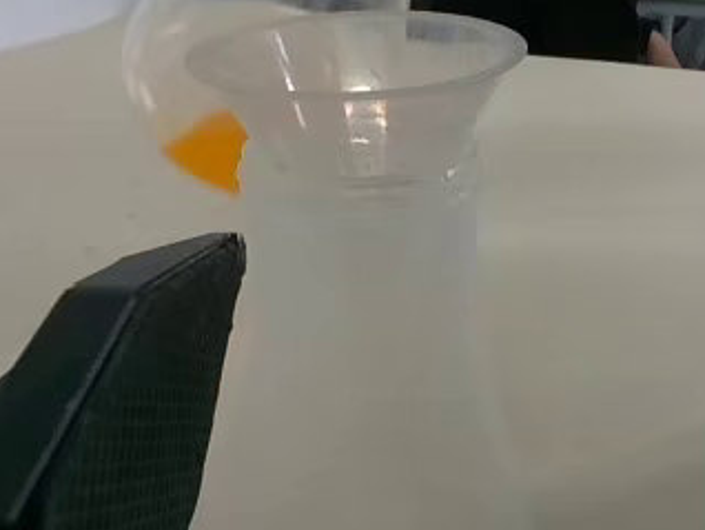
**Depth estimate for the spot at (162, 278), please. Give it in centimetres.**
8.2

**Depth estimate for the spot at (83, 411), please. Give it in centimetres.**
6.6

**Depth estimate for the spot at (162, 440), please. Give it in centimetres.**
7.9

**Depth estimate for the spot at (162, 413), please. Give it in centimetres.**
7.9

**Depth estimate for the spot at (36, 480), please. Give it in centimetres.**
6.1

